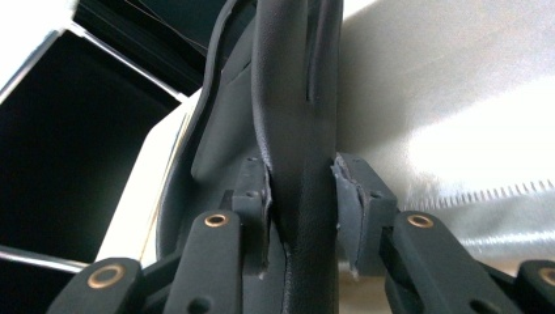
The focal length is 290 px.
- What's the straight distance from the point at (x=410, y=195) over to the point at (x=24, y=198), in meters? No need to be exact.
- Around 1.26 m.
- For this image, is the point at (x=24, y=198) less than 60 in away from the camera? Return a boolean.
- True
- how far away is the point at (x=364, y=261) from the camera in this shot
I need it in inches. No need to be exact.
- 3 in, roughly.
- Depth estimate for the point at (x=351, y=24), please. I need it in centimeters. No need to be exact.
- That's 23 cm.
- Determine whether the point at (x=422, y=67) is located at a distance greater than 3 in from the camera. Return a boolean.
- True
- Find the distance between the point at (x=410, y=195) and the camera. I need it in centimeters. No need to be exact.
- The depth is 13 cm.
